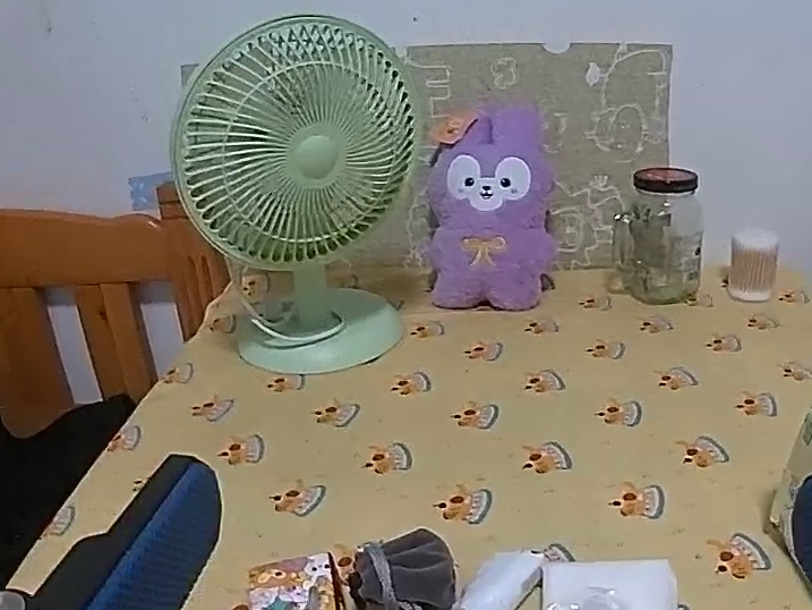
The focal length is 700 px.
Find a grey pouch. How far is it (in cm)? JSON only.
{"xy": [402, 568], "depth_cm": 35.0}
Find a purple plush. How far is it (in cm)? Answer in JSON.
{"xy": [493, 214], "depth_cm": 75.0}
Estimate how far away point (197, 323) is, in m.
0.839
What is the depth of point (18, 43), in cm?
74.1
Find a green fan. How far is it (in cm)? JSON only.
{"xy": [297, 186], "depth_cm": 54.1}
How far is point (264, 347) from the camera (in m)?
0.659
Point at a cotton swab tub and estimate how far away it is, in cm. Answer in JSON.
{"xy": [752, 251], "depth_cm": 75.6}
